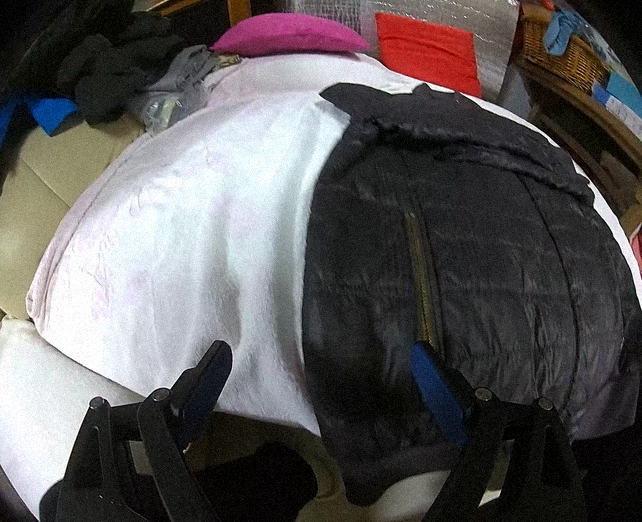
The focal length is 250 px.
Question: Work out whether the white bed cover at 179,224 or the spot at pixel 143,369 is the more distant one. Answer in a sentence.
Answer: The white bed cover at 179,224 sits farther back.

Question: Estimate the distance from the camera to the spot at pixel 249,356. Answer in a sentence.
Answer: The spot at pixel 249,356 sits about 15.3 cm away.

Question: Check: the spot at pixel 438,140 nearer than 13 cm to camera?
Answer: no

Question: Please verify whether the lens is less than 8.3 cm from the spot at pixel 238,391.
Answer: no

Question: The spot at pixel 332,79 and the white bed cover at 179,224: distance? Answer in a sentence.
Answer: It's about 52.7 cm.

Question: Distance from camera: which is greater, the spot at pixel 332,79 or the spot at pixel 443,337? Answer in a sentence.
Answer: The spot at pixel 332,79 is the farther one.

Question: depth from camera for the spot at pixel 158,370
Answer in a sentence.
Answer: The depth is 14.3 cm.

